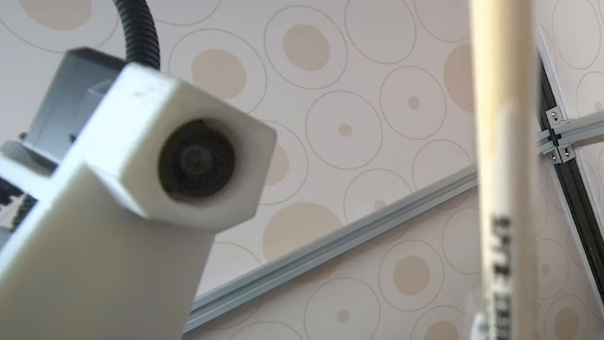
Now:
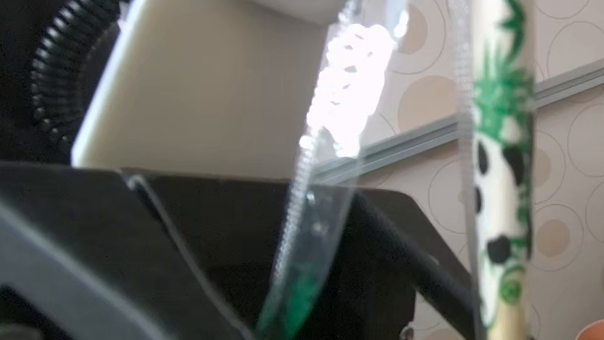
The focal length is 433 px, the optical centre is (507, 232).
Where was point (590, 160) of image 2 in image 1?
[465, 259]
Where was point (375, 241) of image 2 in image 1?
moved
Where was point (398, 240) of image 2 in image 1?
moved
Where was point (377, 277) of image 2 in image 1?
moved
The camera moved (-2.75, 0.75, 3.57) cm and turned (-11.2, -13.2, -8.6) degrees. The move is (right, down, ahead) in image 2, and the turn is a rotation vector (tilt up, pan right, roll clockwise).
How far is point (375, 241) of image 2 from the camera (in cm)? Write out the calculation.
Match in image 1: it moved, so can't triangulate
Depth ≈ 12.6 cm
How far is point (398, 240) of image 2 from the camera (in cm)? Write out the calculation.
Match in image 1: it moved, so can't triangulate
Depth ≈ 12.0 cm
